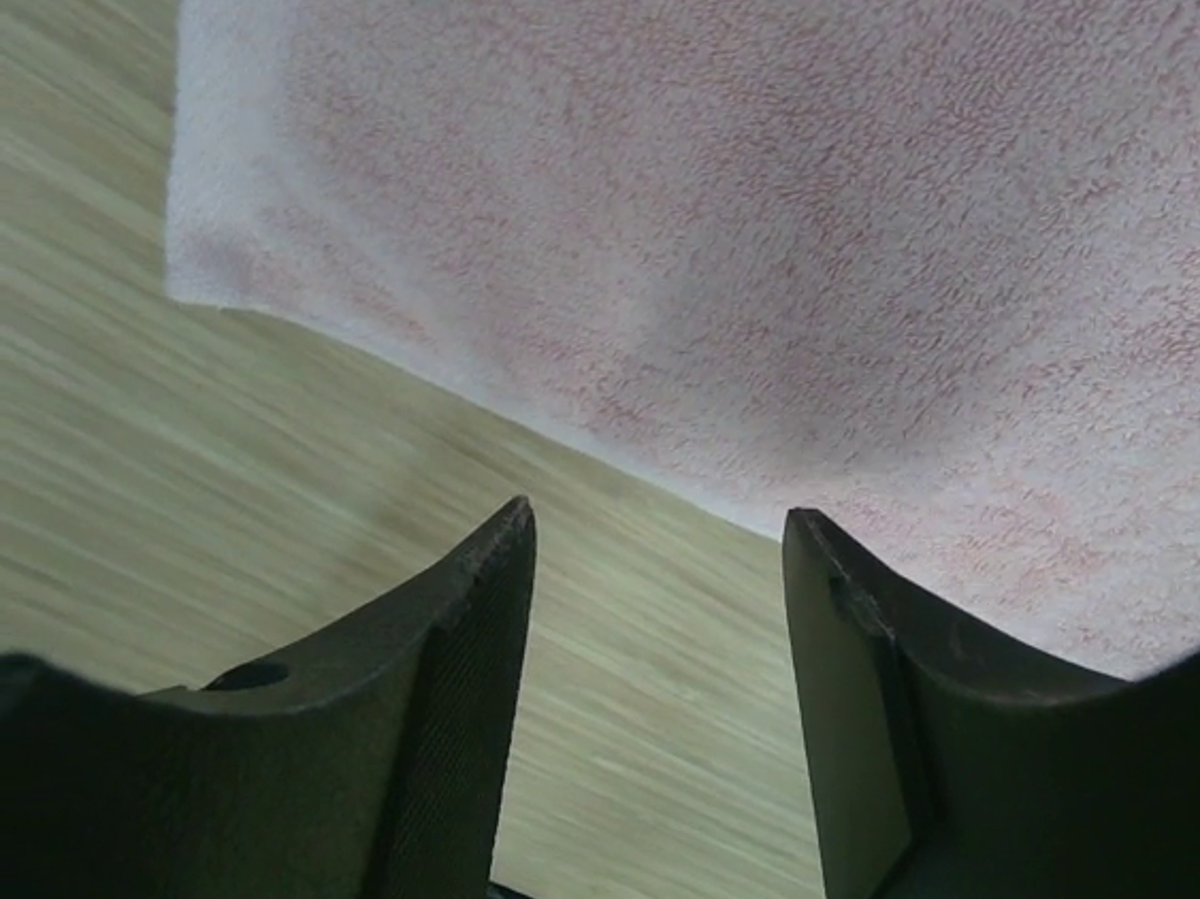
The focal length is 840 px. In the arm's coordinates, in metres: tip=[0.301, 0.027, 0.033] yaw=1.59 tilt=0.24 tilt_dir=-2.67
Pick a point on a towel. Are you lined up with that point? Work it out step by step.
Towel: pixel (934, 224)
Going straight down, the gripper lands at: (679, 435)
Gap right in the picture ≈ 0.041 m
Gap up in the picture ≈ 0.049 m
Picture right, in the arm's axes = (cos(yaw), sin(yaw)) = (cos(1.59), sin(1.59)) = (-0.019, 1.000)
Picture up, in the arm's axes = (-sin(yaw), cos(yaw)) = (-1.000, -0.019)
Move = gap right × picture right + gap up × picture up = 0.041 × (-0.019, 1.000) + 0.049 × (-1.000, -0.019) = (-0.050, 0.040) m
Goal = tip + move = (0.301, 0.027) + (-0.050, 0.040) = (0.251, 0.067) m
Length of the move = √((-0.050)² + 0.040²) = 0.064 m
Lined up (within 0.02 m)? 0.064 ≥ 0.02, so no
